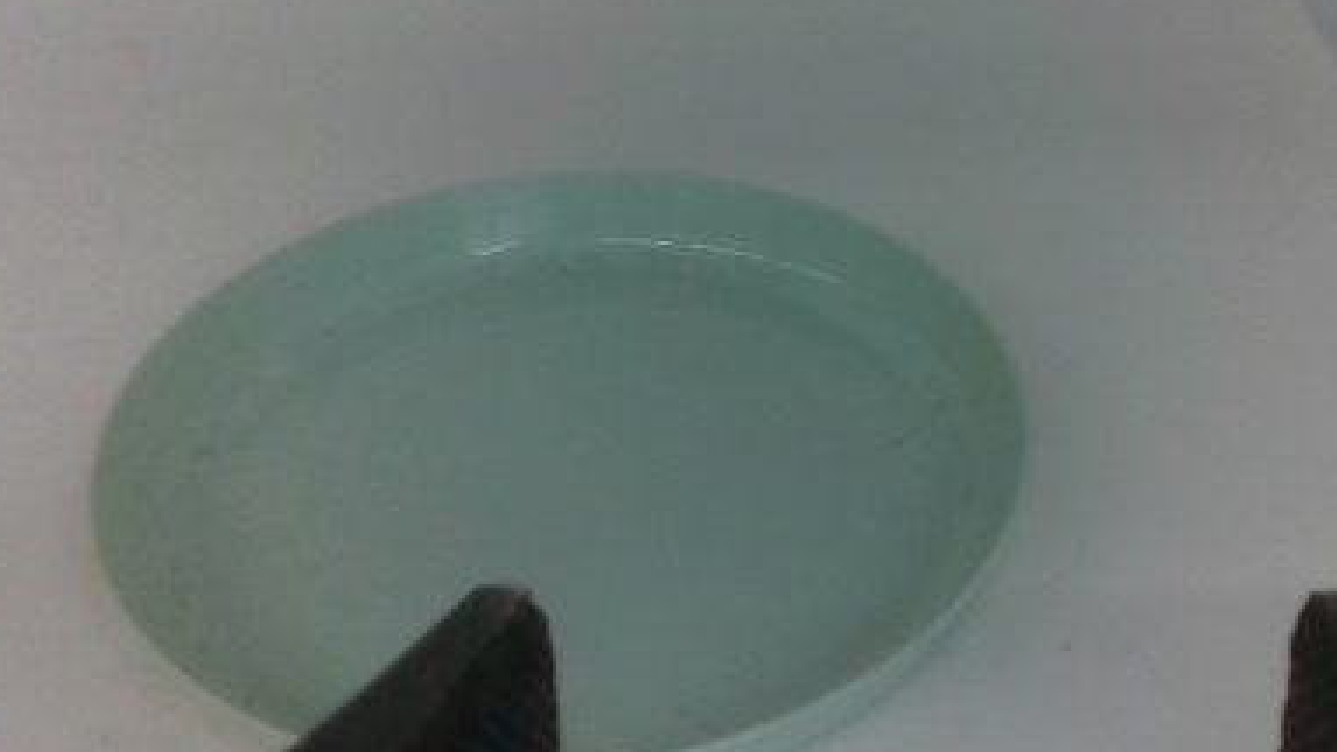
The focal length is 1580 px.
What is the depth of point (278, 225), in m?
0.415
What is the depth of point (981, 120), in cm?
47.4
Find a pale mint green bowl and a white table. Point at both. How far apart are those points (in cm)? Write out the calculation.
Pale mint green bowl: pixel (561, 456), depth ≈ 34.1 cm
White table: pixel (603, 12), depth ≈ 53.1 cm
Gap in the image plane ≈ 12.9 cm
Depth gap = 53.1 − 34.1 = 19.0 cm
Distance = √(gap in the image plane² + depth gap²) = √(12.9² + 19.0²) = 23.0 cm
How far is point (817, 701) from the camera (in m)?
0.268
